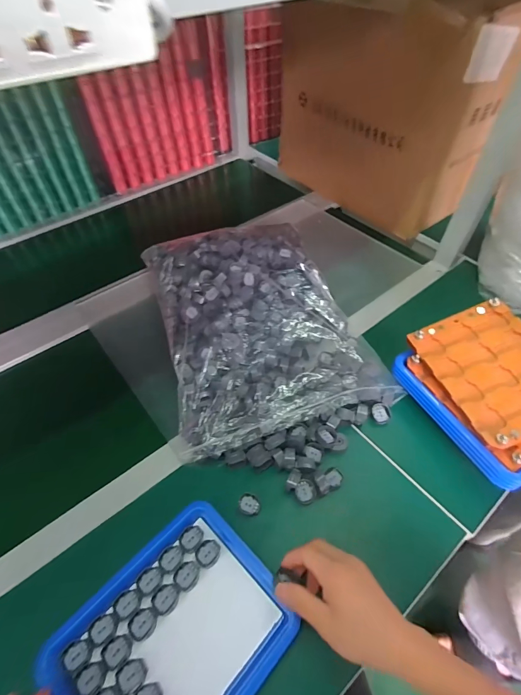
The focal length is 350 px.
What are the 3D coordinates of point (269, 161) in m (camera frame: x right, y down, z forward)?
(0.028, -0.567, 1.082)

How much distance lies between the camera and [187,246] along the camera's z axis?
25.43 inches

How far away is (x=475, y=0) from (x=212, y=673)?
95.8cm

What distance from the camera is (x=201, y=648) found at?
36.9 cm

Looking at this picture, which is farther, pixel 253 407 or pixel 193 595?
pixel 253 407

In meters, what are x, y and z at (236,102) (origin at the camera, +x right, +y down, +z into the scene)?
(-0.067, -0.690, 0.998)

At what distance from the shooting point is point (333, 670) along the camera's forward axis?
35.6 cm

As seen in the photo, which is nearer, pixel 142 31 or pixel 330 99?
pixel 142 31

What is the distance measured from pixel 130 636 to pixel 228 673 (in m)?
0.108

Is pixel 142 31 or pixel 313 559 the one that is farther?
pixel 313 559

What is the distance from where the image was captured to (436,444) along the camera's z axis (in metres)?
0.497

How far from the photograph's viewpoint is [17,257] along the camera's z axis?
89.8cm

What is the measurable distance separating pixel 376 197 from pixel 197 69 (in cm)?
56.7

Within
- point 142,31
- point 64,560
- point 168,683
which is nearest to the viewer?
point 142,31

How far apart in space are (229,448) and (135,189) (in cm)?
82.3

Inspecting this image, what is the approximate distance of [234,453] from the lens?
0.478 meters

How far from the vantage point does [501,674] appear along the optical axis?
83.2 centimetres

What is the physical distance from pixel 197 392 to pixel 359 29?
2.312ft

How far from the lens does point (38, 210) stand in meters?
0.876

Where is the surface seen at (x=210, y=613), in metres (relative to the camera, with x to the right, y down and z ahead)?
(-0.054, 0.289, 0.384)

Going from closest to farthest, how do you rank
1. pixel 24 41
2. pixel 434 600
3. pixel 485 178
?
pixel 24 41 < pixel 485 178 < pixel 434 600

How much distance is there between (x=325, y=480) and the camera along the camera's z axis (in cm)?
45.5

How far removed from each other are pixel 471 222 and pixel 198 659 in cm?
76.9
